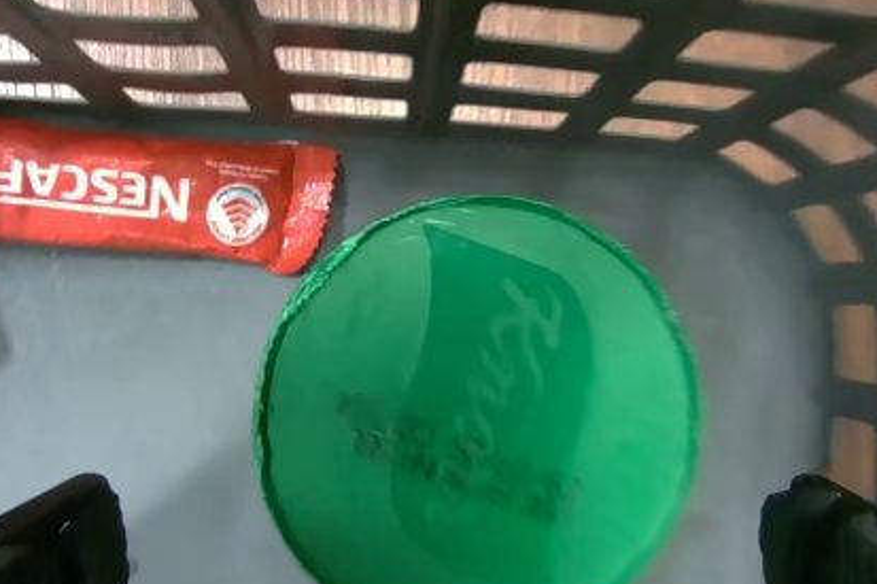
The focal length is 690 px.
(1) The Nescafe sachet at (49, 183) stays put; if you carried the green round lid at (478, 415) there, would you move it right or left across the image?
Solution: left
(2) Compared with the Nescafe sachet at (49, 183), is the green round lid at (478, 415) farther from the camera or closer to it?
Solution: closer
(3) Toward the green round lid at (478, 415) in the image: is the Nescafe sachet at (49, 183) moved up or down?
Solution: down
